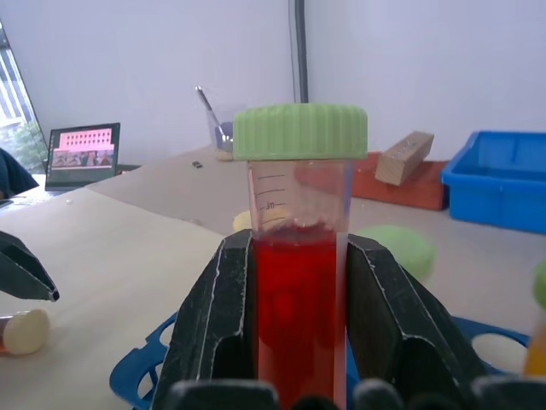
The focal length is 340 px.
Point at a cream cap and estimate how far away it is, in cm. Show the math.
Pixel: (22, 332)
Edges: (21, 312), (30, 353)
Apparent span = √((30 - 21)² + (353 - 312)²) = 42 px
Actual span ≈ 3.3 cm
Depth = focal length × actual span / apparent span = 340 × 3.3 / 42 = 26.7 cm
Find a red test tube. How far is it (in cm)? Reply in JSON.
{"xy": [299, 295], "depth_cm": 8.2}
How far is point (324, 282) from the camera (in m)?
0.082
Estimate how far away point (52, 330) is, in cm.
29.6
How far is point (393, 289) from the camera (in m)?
0.066
